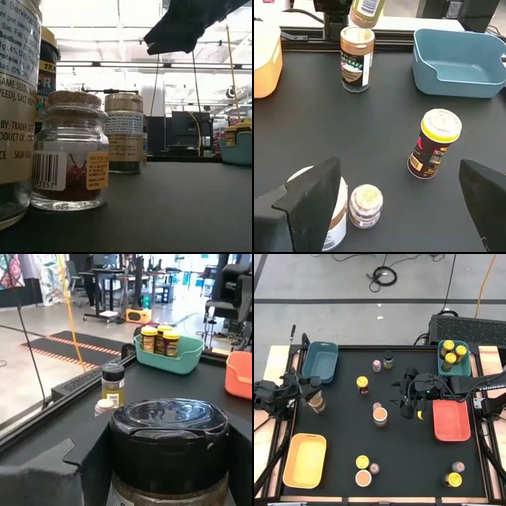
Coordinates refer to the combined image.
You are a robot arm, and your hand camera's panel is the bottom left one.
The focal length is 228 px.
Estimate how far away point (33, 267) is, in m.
4.908
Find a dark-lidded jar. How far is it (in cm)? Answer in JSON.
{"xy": [169, 425], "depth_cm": 8.0}
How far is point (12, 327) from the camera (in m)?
3.928
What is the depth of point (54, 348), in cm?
313.8
